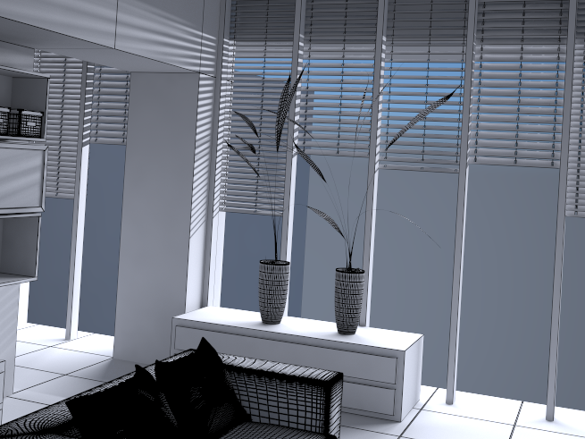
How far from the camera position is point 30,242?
481 centimetres

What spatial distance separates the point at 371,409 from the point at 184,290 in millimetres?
1692

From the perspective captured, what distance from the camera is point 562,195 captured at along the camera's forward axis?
17.1 feet

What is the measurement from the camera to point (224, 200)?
6237 mm

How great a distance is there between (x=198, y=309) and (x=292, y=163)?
4.28 ft

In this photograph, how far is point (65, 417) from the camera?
3.09m

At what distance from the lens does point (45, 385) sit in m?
5.38

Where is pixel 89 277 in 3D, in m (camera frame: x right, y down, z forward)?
(-3.31, 0.94, 12.98)

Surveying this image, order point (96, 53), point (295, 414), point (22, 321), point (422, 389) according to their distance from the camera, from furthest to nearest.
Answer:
point (22, 321), point (422, 389), point (96, 53), point (295, 414)

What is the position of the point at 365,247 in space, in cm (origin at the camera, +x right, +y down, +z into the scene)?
(53, 20, 570)

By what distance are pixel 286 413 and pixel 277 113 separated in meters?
2.31

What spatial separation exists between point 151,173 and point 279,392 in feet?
8.60

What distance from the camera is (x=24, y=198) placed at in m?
4.62

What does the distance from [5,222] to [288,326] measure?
201 centimetres

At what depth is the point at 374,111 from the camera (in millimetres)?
5630

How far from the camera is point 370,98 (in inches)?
227

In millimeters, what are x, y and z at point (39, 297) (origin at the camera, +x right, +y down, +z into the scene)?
(-3852, 1173, 12122)

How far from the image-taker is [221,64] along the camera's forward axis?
6052 mm

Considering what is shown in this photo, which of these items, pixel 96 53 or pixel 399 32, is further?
pixel 399 32

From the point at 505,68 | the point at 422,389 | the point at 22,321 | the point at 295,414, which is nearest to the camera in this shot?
the point at 295,414

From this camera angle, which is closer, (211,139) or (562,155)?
(562,155)

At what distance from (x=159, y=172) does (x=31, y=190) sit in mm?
1430

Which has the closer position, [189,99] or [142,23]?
[142,23]
